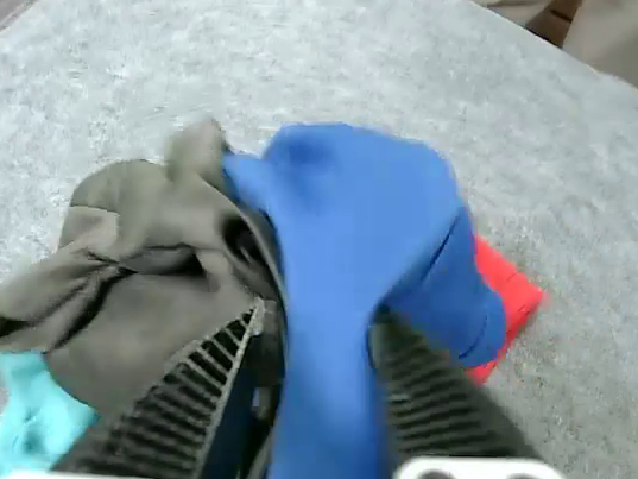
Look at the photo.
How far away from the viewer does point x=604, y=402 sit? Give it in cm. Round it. ~30 cm
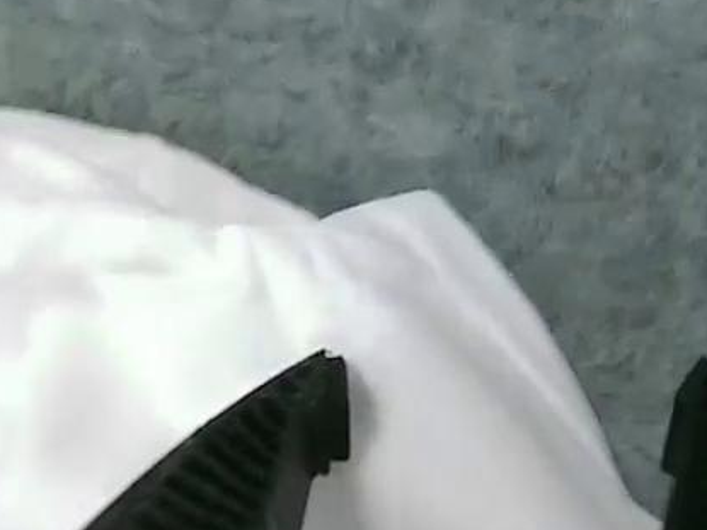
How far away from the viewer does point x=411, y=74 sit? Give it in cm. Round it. ~17 cm
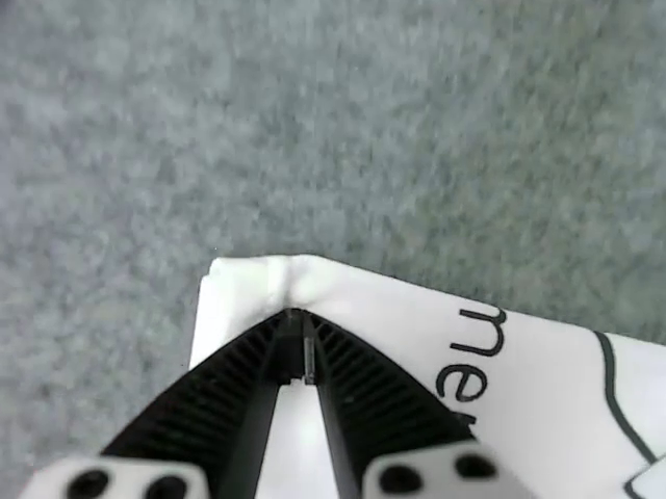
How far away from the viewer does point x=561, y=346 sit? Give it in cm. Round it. ~13 cm
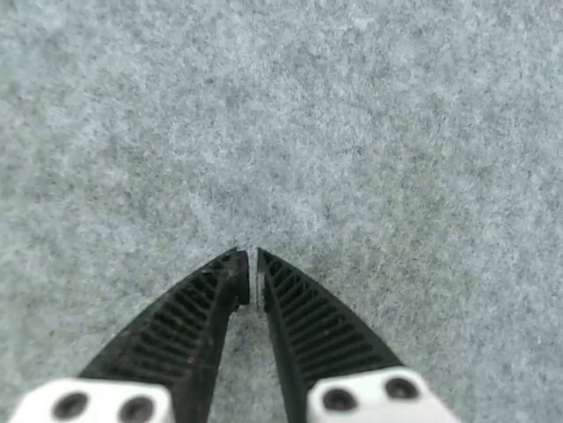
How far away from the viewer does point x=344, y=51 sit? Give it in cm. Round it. ~16 cm
